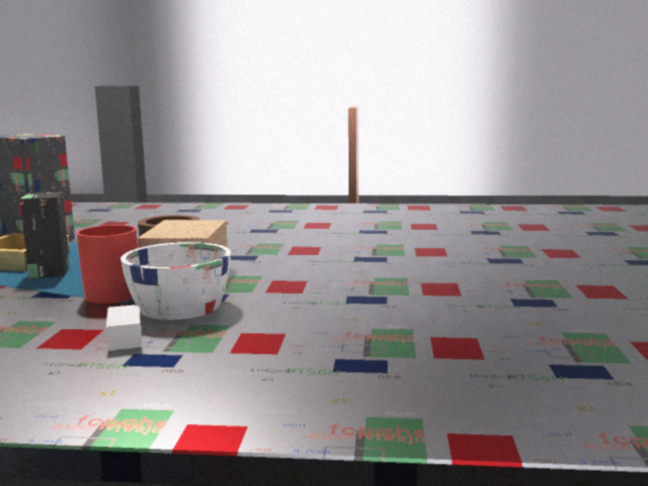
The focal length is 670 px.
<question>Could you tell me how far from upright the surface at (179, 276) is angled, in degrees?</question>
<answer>roughly 7°</answer>
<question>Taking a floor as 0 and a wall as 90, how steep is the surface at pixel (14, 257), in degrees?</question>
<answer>roughly 90°</answer>
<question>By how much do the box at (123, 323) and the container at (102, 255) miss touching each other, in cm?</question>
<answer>roughly 9.6 cm</answer>
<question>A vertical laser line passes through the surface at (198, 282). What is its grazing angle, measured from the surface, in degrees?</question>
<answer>roughly 11°</answer>
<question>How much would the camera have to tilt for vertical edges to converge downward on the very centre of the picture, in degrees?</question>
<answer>roughly 77°</answer>
